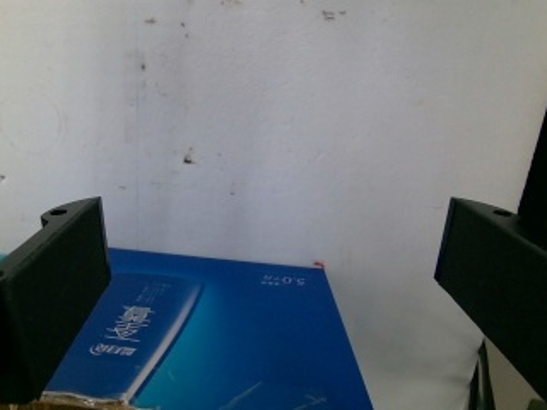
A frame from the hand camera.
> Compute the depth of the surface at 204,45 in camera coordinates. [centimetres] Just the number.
26.3
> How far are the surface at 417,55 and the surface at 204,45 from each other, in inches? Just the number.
6.0
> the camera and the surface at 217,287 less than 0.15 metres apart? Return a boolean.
false
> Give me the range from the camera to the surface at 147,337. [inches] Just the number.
7.5
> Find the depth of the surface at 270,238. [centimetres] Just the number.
30.2
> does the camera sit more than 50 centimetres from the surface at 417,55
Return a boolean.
false
